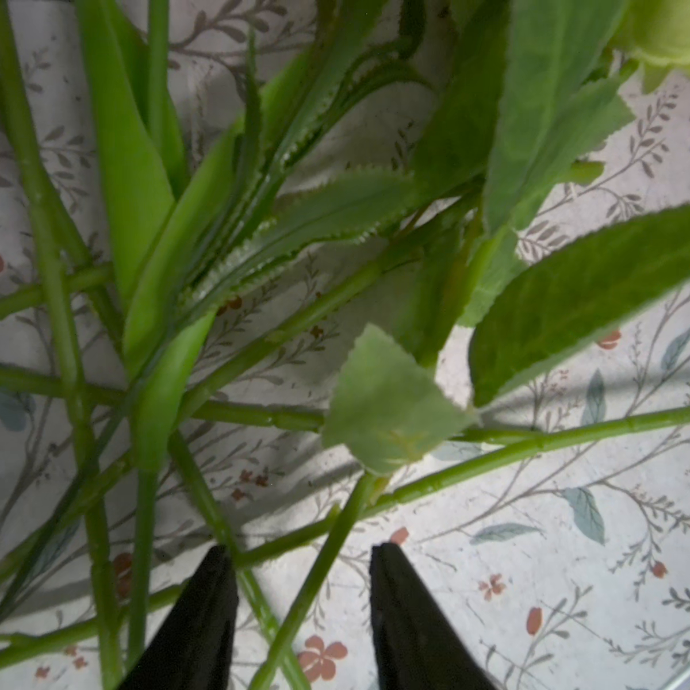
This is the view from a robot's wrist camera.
How far forward of the tool tip is the stem near (282, 650), along the tool axis? A rough figure will do. Tell me briefly.
The stem near (282, 650): 1 centimetre.
What planar move lines the claw up with the stem near (282, 650), no forward motion? A rough figure will do. Answer in a sentence.
I'd say 1 centimetre left and 6 centimetres down.
